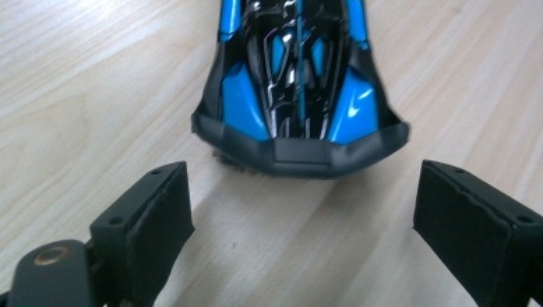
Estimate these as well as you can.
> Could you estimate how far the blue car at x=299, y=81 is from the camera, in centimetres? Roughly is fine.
Around 11 centimetres.
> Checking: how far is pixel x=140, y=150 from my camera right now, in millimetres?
Around 124 millimetres.
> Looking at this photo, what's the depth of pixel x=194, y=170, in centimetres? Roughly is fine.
Around 12 centimetres.
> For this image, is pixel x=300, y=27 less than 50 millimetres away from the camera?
No.
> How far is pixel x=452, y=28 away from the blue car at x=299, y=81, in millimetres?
Around 115 millimetres.
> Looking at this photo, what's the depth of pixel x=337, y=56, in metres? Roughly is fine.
Around 0.11 metres.
